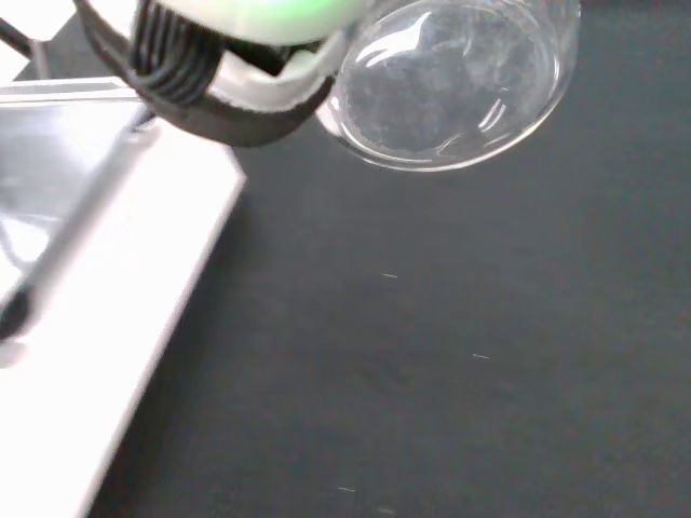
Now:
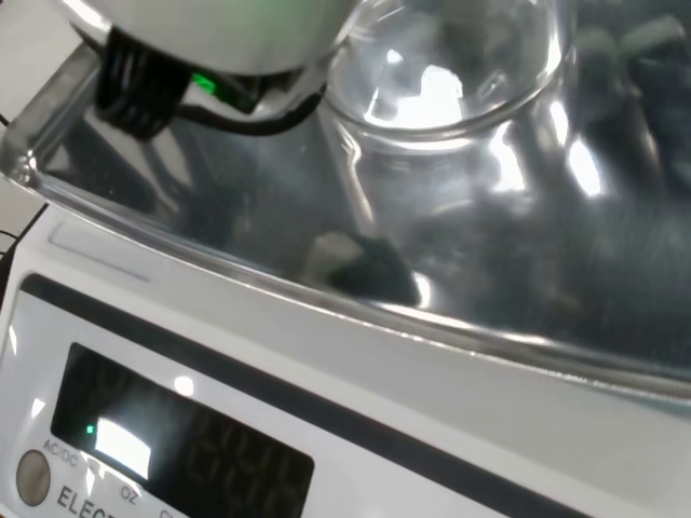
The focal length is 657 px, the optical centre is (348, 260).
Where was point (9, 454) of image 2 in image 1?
out of view
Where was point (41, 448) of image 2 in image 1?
out of view
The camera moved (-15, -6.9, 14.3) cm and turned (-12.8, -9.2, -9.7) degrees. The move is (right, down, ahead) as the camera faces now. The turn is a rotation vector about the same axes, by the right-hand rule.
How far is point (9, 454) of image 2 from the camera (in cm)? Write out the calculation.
In image 1: out of view, so can't triangulate
Estimated depth ≈ 17.5 cm
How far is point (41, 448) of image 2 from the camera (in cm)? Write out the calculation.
In image 1: out of view, so can't triangulate
Estimated depth ≈ 17.1 cm
